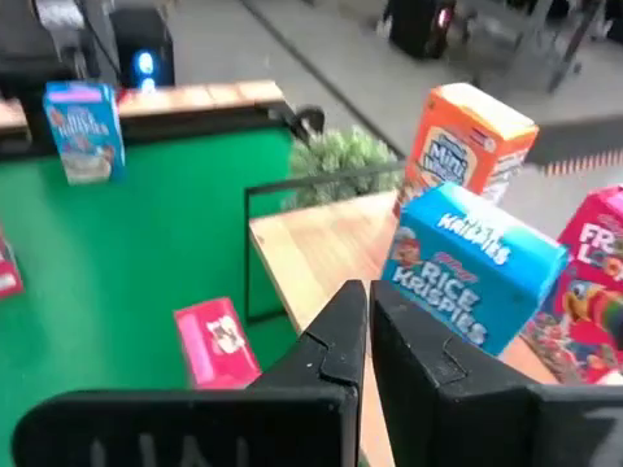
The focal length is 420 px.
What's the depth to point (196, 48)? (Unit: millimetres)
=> 3175 millimetres
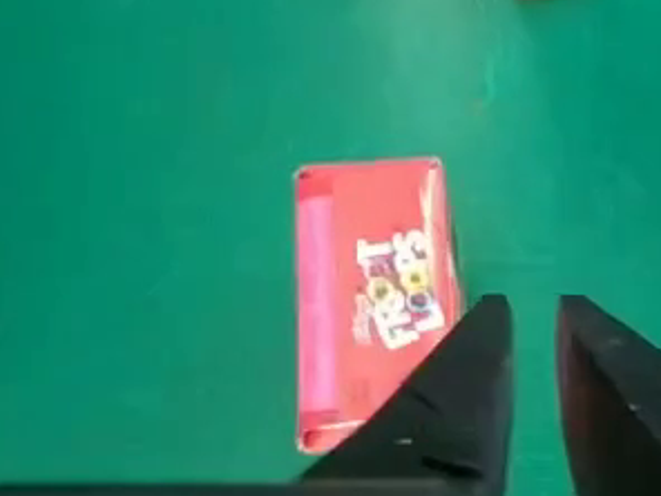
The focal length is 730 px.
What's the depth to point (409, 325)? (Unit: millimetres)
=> 180 millimetres
